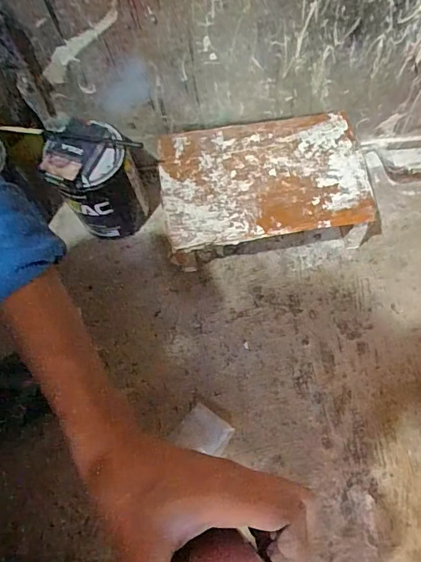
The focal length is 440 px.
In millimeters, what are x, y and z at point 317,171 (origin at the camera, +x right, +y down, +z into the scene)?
(145, -143, 599)

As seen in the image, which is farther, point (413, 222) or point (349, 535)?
point (413, 222)

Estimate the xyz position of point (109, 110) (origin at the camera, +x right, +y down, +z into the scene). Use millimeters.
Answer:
(-131, -221, 624)

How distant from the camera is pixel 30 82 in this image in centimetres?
59.6

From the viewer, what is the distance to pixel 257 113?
63.5cm

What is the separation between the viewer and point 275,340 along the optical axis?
0.599m

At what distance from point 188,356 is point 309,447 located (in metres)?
0.205

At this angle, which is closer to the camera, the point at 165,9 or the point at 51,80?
the point at 165,9

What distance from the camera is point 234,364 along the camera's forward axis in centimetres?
59.1

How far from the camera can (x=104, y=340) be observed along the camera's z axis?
2.085 feet

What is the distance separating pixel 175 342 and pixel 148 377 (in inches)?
2.41

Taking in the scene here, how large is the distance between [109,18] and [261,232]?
0.283 meters

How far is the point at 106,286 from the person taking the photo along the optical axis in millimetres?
671

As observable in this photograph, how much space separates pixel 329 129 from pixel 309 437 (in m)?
0.419

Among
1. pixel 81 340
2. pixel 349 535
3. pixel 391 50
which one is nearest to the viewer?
pixel 349 535

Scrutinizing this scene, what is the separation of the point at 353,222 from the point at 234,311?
7.96 inches

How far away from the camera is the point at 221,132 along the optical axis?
64.4 centimetres

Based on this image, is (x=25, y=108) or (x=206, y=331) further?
(x=25, y=108)

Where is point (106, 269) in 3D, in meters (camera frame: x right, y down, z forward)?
(-0.155, -0.013, 0.679)

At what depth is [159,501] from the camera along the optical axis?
220 millimetres

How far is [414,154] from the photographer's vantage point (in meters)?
0.708

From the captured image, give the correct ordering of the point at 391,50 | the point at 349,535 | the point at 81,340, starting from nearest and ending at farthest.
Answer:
the point at 349,535
the point at 391,50
the point at 81,340

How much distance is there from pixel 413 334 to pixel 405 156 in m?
0.302
